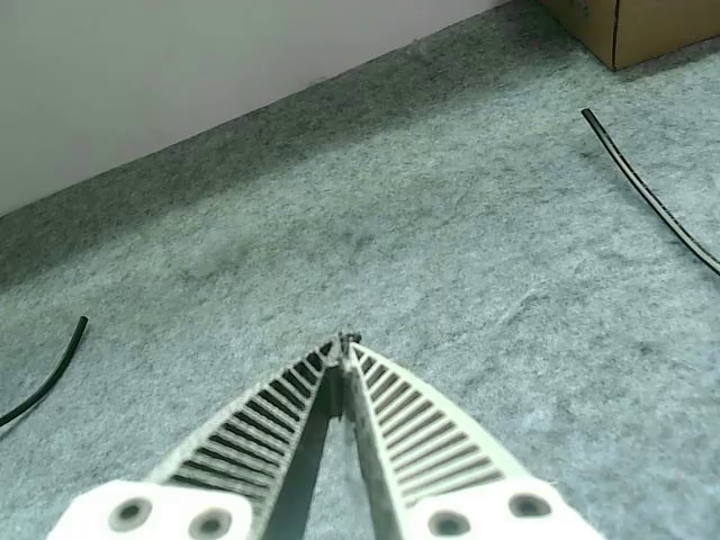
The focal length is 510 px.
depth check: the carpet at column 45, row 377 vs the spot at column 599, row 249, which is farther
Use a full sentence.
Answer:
In this photo, of the carpet at column 45, row 377 and the spot at column 599, row 249, the more distant one is the carpet at column 45, row 377.
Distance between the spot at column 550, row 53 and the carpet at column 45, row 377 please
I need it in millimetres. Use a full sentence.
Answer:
Taking depth into account, the spot at column 550, row 53 and the carpet at column 45, row 377 are 393 millimetres apart.
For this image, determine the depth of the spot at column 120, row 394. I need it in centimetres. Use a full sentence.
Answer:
From where the picture was taken, the spot at column 120, row 394 is about 27.5 centimetres away.
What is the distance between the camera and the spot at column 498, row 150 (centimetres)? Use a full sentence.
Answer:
Looking through the camera, the spot at column 498, row 150 is about 31.0 centimetres away.
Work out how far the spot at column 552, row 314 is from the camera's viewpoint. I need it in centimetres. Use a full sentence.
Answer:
The distance between the lens and the spot at column 552, row 314 is 22.7 centimetres.
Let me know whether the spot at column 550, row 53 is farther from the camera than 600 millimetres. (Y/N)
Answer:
N.
